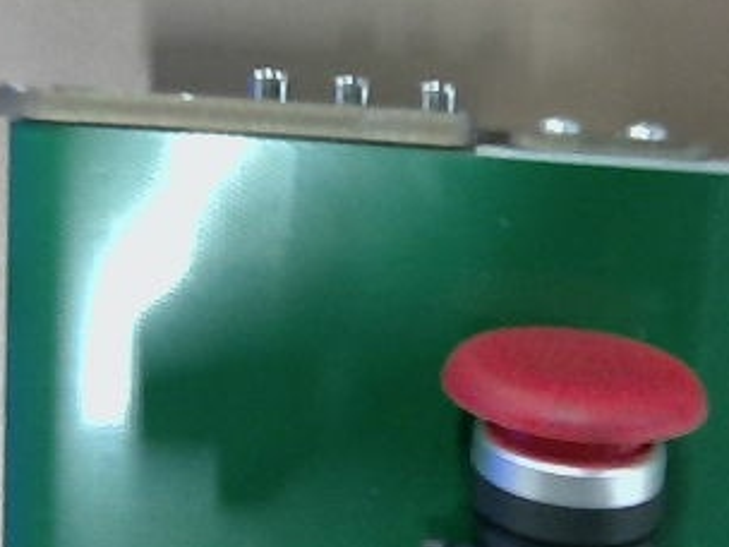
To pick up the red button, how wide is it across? ~2.3 centimetres.
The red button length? ~4.3 centimetres.
